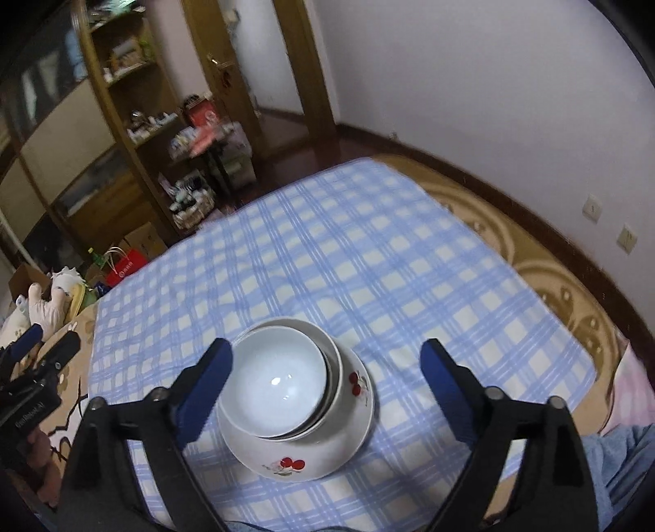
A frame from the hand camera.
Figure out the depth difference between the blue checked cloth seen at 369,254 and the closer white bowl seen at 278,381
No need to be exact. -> About 17 cm
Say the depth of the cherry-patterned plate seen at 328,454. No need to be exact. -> About 22 cm
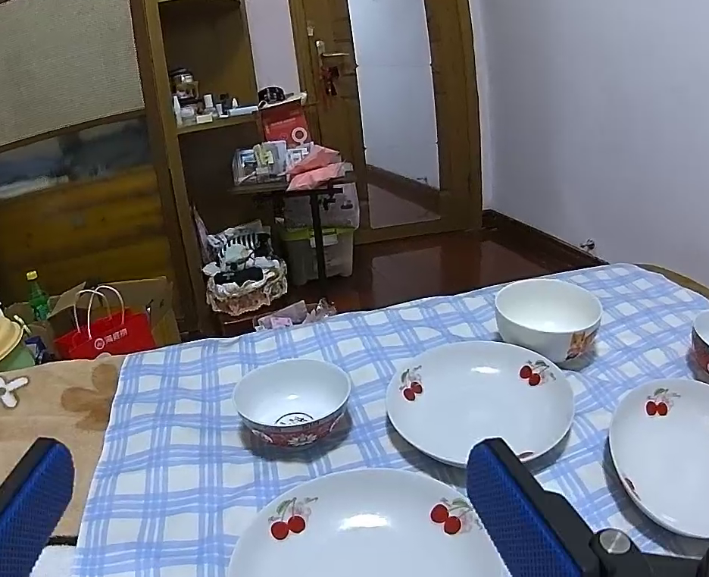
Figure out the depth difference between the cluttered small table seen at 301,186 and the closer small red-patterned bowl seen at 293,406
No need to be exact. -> About 83 cm
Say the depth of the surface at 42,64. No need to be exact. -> About 108 cm
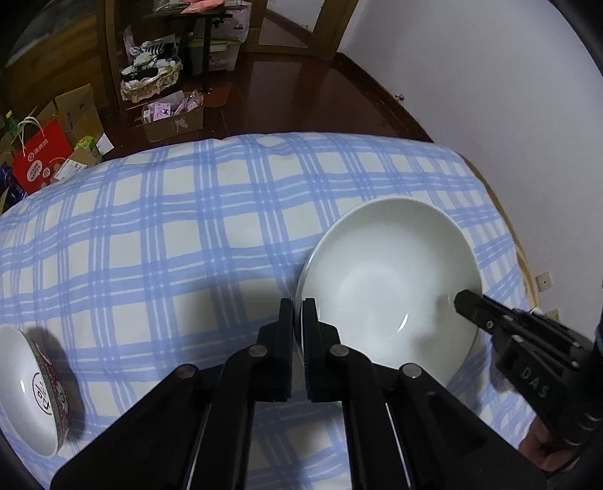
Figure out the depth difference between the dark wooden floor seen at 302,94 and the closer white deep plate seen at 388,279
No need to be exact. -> About 93 cm
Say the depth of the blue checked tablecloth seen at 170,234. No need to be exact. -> About 16 cm
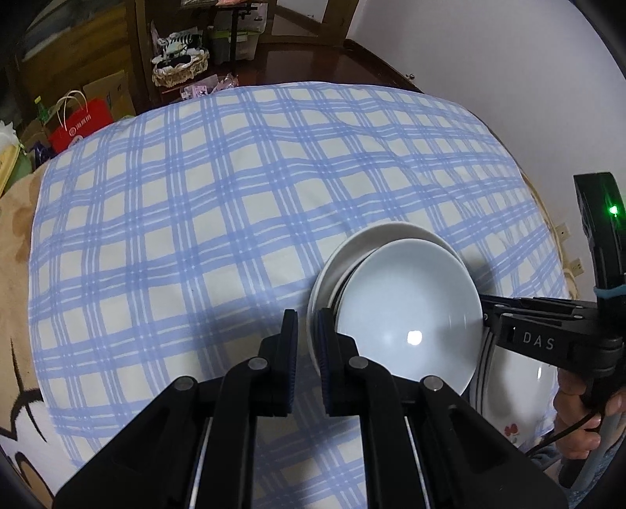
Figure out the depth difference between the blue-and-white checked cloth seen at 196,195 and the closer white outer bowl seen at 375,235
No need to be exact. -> About 5 cm
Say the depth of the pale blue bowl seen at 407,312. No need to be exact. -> About 16 cm
